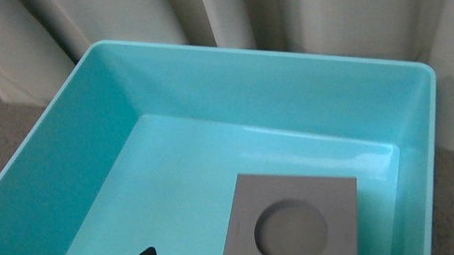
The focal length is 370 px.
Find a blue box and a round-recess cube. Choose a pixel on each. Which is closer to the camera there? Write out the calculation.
Blue box: pixel (255, 87), depth ≈ 35.8 cm
Round-recess cube: pixel (338, 208), depth ≈ 26.1 cm
Comparison: 26.1 < 35.8
Closer to the camera: round-recess cube
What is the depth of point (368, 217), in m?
0.34
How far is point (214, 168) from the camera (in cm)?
38.8
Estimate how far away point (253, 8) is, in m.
0.33
